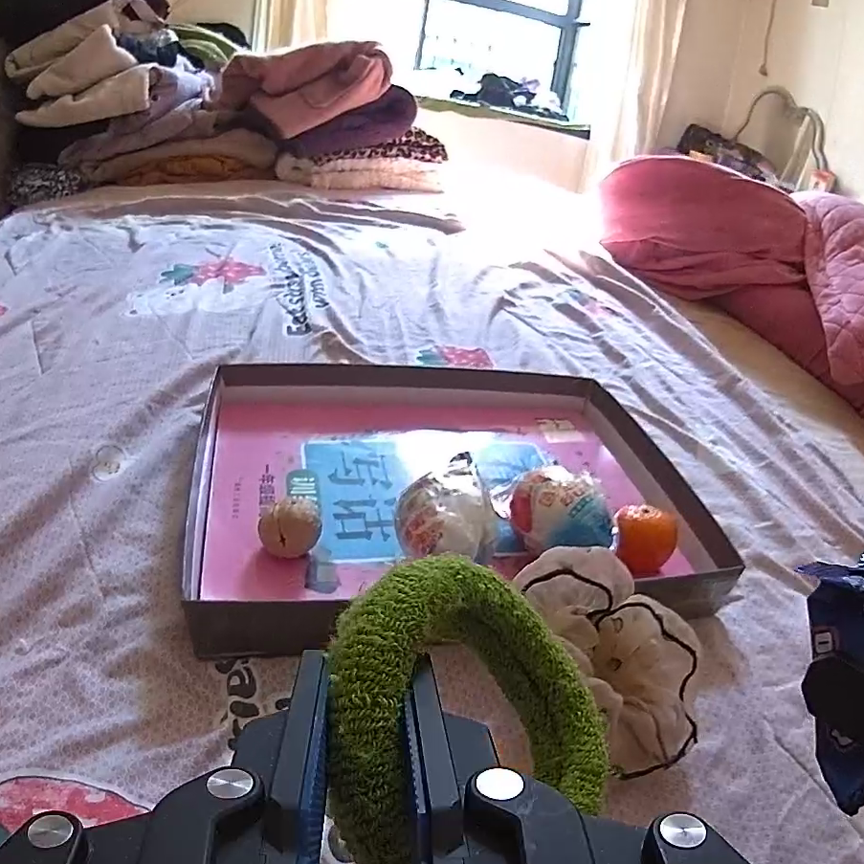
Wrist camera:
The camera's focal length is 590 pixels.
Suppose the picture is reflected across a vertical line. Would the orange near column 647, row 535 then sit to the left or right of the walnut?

left

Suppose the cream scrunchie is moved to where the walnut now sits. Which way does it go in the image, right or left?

left

